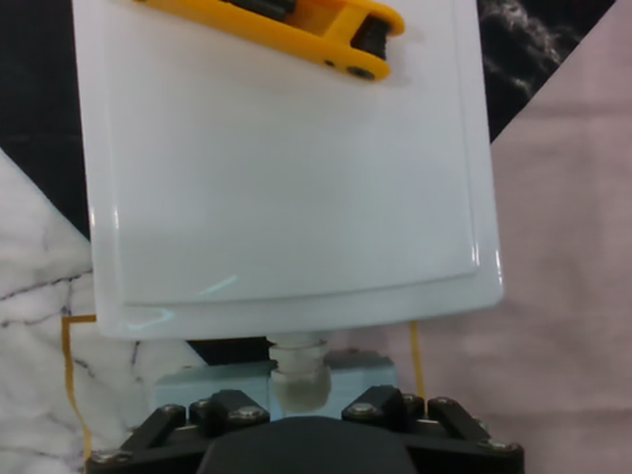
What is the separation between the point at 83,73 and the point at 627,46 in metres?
0.39

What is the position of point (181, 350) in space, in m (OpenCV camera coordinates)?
(-0.099, 0.083, 0.437)

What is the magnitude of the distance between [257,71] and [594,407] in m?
0.35

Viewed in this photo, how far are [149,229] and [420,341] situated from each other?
255 mm

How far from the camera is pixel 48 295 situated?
1.437 ft

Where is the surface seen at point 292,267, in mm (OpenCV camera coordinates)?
(-9, 12, 239)

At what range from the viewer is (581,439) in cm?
43.3

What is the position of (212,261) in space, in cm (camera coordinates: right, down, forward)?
(-4.2, 1.0, 23.9)

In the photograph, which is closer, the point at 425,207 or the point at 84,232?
the point at 425,207

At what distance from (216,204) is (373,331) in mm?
228

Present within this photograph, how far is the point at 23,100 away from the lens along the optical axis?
440 millimetres

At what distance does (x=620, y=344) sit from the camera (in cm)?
43.4

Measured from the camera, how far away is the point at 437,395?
43.2 cm

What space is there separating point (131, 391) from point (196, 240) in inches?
9.53

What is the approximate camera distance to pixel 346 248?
0.24 meters

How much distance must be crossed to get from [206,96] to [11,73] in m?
0.28

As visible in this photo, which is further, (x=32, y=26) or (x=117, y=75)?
(x=32, y=26)

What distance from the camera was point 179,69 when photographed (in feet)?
0.79

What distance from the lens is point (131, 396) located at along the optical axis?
1.428ft

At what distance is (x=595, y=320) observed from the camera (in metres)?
0.43

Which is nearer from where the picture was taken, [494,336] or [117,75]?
[117,75]
